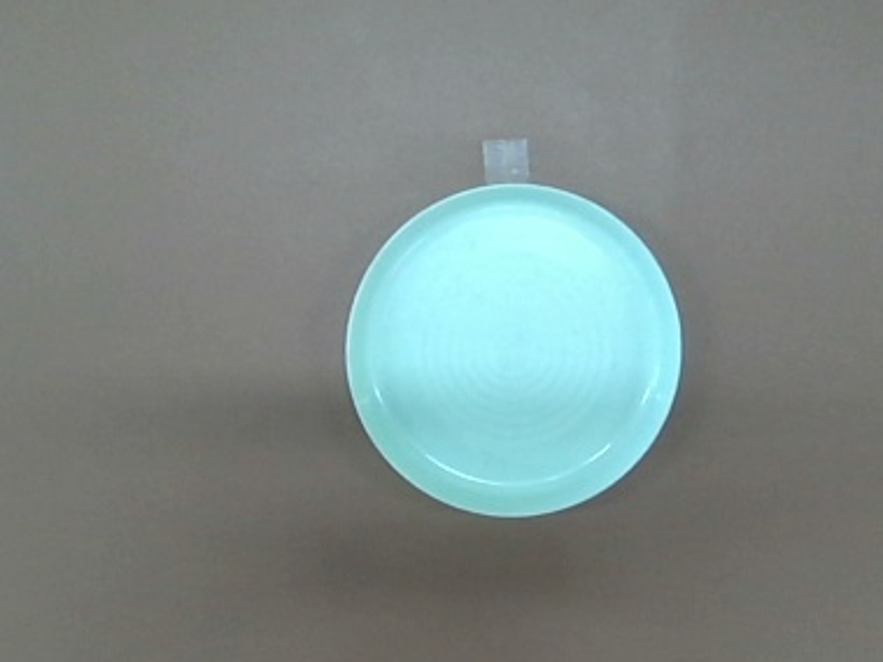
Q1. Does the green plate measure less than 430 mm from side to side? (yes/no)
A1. yes

